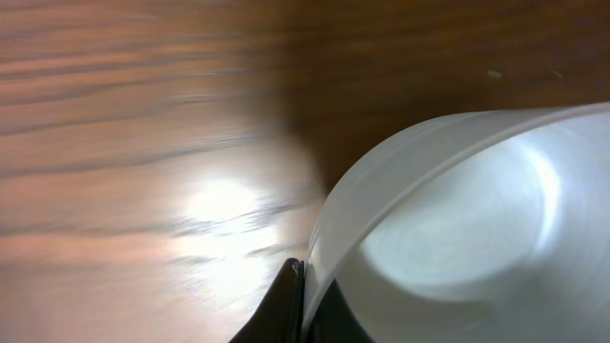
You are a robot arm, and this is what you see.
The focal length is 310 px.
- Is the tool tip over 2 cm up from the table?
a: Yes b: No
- a
